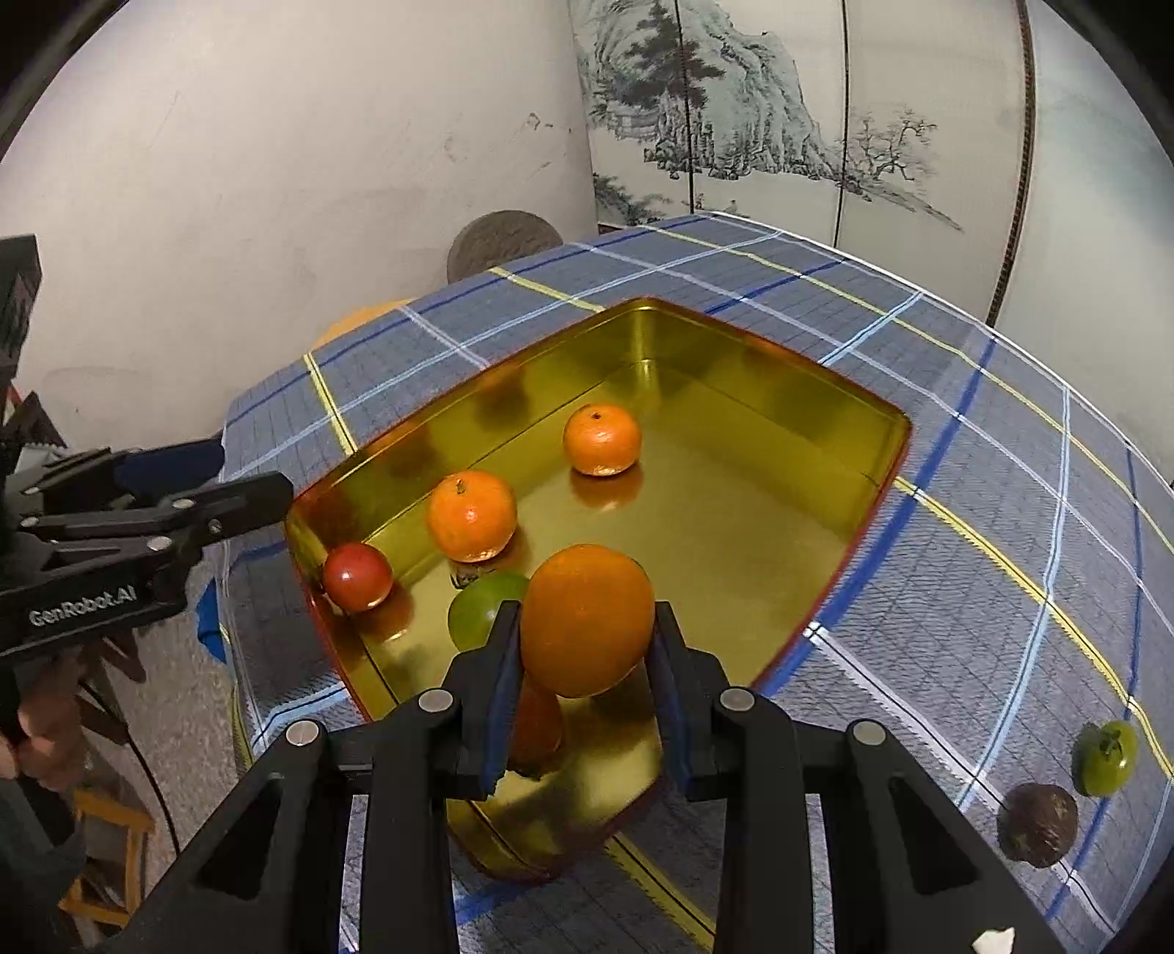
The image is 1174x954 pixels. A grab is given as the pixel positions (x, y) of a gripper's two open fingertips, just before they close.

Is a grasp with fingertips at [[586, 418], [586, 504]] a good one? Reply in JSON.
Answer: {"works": true}

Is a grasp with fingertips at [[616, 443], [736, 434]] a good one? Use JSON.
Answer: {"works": false, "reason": "finger_hits_object"}

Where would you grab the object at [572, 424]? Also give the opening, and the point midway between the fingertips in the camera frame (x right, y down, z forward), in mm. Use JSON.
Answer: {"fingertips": [[540, 467], [666, 447]], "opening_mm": 64, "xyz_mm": [11, -20, 223]}

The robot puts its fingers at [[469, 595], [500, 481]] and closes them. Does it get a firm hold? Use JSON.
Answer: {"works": true}

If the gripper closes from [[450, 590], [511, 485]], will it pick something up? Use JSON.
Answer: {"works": true}

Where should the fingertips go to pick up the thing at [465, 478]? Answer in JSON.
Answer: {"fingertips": [[417, 562], [541, 504]]}

